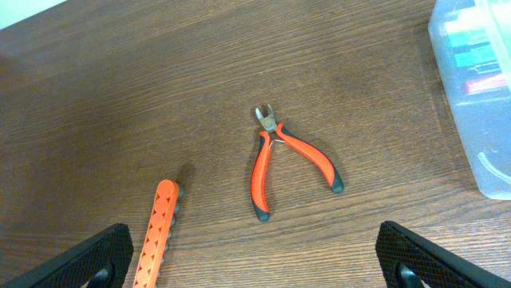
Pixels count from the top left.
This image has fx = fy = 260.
Query: Quick check: fingertips to the orange perforated stick at [169, 191], along the approach axis, how far in centimetres? Round it.
Result: 13 cm
Query: how much do we shift the wrist sideways to center the fingers on the orange perforated stick at [169, 191]
[centimetres] Round it.
Result: 8 cm to the left
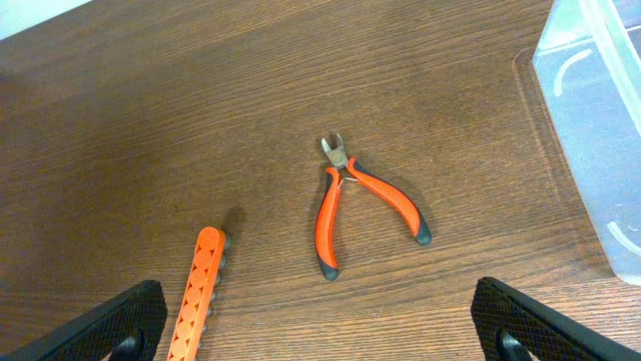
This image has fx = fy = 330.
Query: Quick check: fingertips to the orange perforated stick at [212, 244], along the approach axis, how far in centimetres? Round it.
Result: 13 cm
Query: how much do we shift the wrist sideways to center the fingers on the container at [586, 60]
[centimetres] Round it.
Result: 13 cm to the right
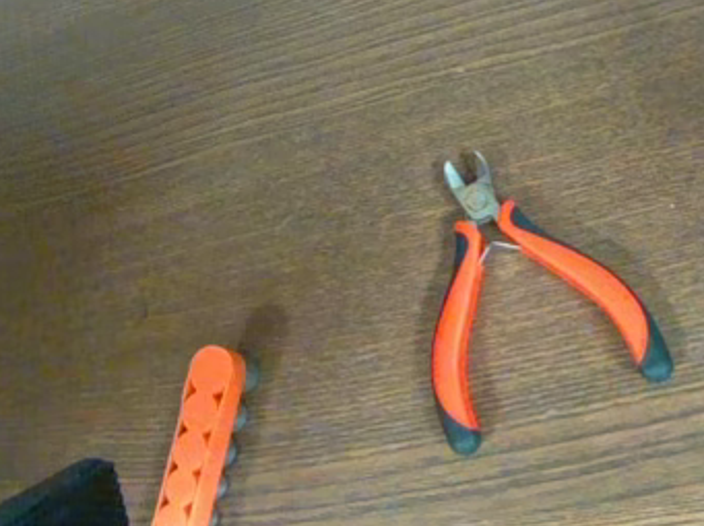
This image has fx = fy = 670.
Query: Quick check: fingertips to the orange perforated stick at [217, 374], along the approach axis, how far in centimetres? Round it.
Result: 14 cm
Query: how much do we shift the wrist sideways to center the fingers on the orange perforated stick at [217, 374]
[centimetres] Round it.
Result: 9 cm to the left
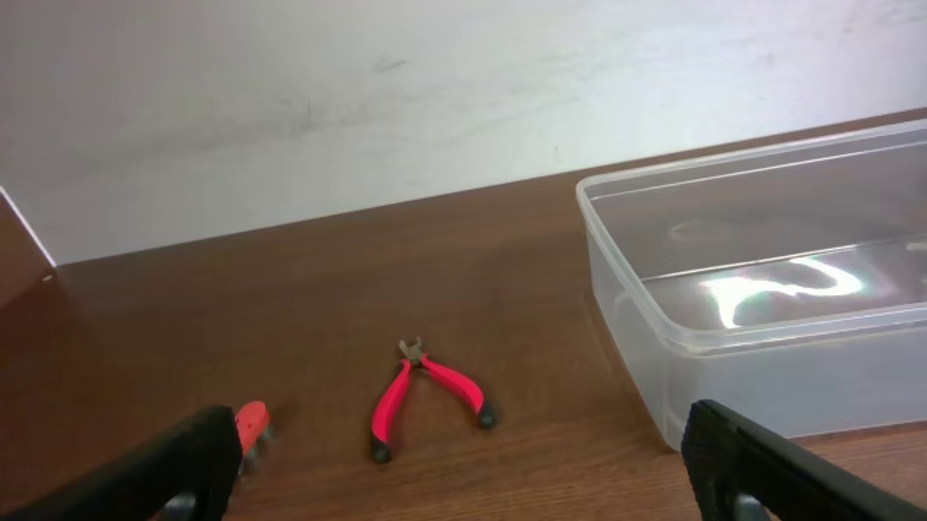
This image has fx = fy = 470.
Query: Quick check: fingertips to the container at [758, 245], along the approach axis, how far in centimetres? Round it.
Result: 28 cm
Query: how much do we shift the wrist sideways to center the fingers on the container
[centimetres] Round it.
Result: 24 cm to the right
